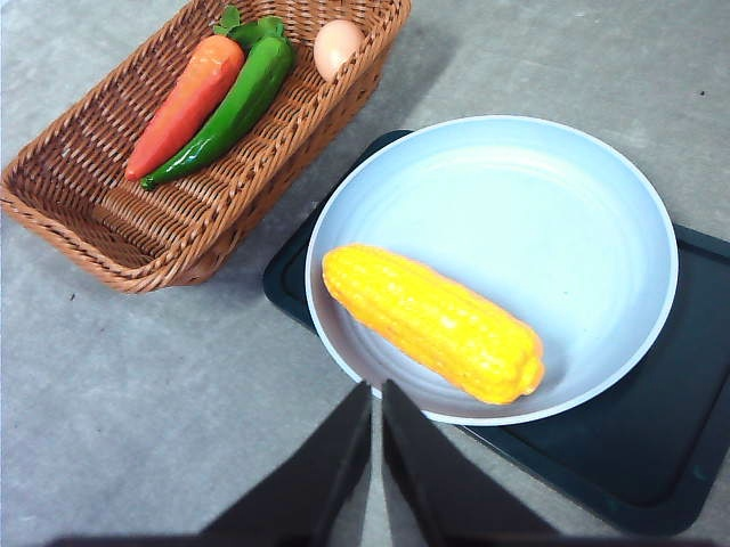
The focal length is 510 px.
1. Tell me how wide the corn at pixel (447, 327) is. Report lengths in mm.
Approximately 45 millimetres
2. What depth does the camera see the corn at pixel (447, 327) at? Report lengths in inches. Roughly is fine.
Approximately 10 inches
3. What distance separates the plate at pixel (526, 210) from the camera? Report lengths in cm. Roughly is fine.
Approximately 32 centimetres
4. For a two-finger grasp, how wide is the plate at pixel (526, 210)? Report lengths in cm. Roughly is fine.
Approximately 19 centimetres
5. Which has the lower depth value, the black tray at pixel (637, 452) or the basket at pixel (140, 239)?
The black tray
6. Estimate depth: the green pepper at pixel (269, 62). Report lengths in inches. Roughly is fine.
Approximately 16 inches
